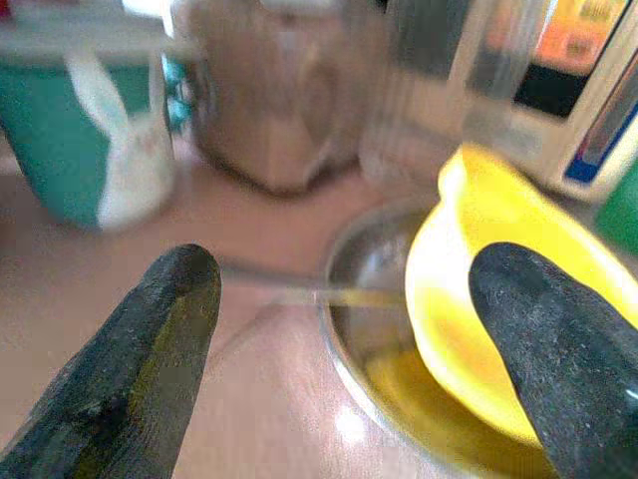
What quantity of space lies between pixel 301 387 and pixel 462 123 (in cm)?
20.8

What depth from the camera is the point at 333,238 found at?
0.254 m

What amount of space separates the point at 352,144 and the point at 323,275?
0.093 metres

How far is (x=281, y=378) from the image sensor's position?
18.0 centimetres

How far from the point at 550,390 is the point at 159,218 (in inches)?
9.25

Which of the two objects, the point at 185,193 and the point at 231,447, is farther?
the point at 185,193

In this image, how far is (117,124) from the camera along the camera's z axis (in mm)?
183

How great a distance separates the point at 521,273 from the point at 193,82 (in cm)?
22.9

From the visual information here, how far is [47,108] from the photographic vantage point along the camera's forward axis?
169mm

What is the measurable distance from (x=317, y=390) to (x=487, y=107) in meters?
0.215

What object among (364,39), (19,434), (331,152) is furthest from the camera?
(331,152)

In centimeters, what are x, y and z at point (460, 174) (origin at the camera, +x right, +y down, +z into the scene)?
(5.9, -2.9, 17.3)

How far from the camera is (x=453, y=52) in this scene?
0.253 m

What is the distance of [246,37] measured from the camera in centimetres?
20.8

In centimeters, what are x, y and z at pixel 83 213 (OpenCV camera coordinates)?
(-12.7, -1.5, 21.1)

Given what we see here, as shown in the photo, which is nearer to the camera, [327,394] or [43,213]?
[327,394]

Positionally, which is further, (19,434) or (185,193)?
(185,193)

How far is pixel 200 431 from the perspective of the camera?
0.160 m

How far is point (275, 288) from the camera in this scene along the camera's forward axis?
21.8 centimetres

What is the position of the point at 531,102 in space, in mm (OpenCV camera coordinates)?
(137, -91, 261)

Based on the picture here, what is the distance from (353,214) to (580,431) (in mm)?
214

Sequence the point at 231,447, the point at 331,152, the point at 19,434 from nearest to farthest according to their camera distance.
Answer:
1. the point at 19,434
2. the point at 231,447
3. the point at 331,152

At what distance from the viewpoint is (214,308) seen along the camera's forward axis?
9.5 cm
